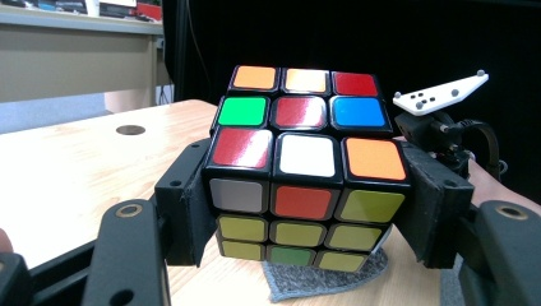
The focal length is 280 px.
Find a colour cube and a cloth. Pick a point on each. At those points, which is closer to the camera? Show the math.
Colour cube: at (306, 175), depth ≈ 8.0 cm
Cloth: at (295, 281), depth ≈ 25.9 cm
Depths: 8.0 < 25.9
Closer: colour cube
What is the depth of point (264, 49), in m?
1.300
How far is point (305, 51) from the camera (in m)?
1.191
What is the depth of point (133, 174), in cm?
37.3
